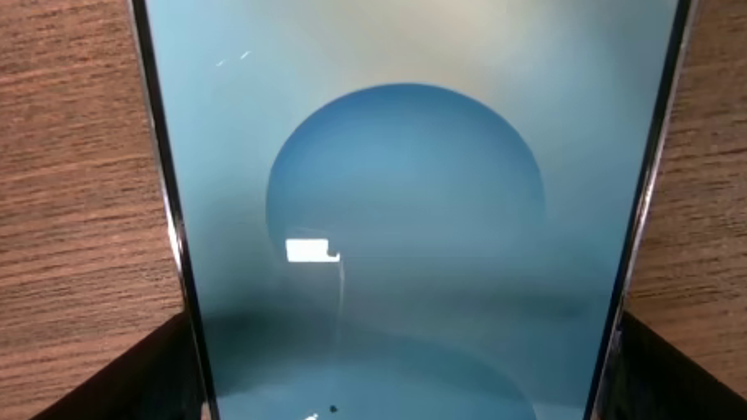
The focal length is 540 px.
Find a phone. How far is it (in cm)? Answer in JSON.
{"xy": [413, 18], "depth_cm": 6.6}
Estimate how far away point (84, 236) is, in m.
0.09
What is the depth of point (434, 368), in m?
0.09
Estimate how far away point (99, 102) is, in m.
0.08
